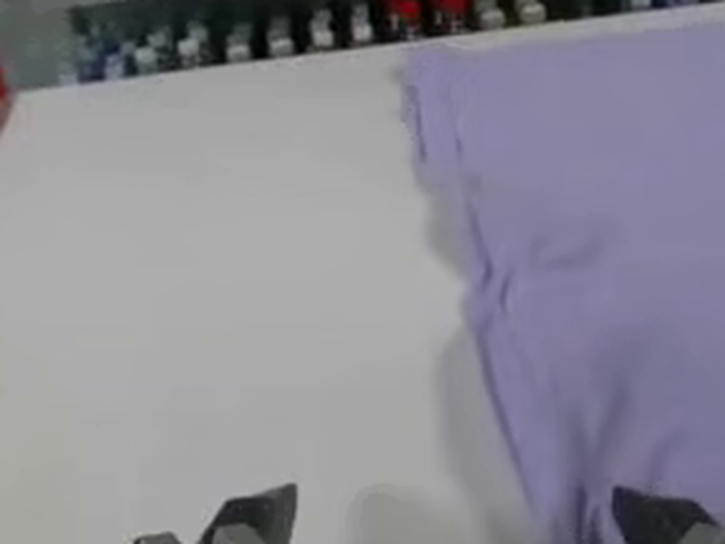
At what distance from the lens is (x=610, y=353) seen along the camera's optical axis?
12.23 inches

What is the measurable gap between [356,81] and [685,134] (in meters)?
0.231

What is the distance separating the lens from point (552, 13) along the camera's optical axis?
144.1 cm

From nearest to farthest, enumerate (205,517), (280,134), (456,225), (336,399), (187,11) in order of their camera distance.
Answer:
(205,517) → (336,399) → (456,225) → (280,134) → (187,11)

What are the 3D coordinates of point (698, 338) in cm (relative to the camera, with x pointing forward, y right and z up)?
(30.9, 12.8, -2.6)

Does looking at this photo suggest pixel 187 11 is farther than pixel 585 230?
Yes

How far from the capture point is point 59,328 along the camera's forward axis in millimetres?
379

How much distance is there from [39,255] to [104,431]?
0.157 m

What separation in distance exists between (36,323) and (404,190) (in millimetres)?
191

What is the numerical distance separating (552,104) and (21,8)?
113.5 cm

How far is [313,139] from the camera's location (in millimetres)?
509

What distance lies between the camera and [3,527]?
0.283 metres

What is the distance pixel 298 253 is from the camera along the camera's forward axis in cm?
40.3

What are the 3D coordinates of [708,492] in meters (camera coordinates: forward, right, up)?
(0.251, 0.109, -0.069)

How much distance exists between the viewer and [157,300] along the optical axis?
15.22 inches

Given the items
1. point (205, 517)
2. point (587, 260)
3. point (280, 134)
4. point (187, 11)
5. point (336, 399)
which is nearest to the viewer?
point (205, 517)

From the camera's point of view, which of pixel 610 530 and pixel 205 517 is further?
pixel 205 517

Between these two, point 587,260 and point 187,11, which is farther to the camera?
point 187,11

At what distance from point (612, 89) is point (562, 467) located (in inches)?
12.04

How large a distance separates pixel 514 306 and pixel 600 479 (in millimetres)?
98

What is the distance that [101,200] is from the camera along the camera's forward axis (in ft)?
1.587

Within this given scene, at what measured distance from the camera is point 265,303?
37.2 cm

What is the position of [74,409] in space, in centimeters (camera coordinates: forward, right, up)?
(33.0, -11.3, -5.4)
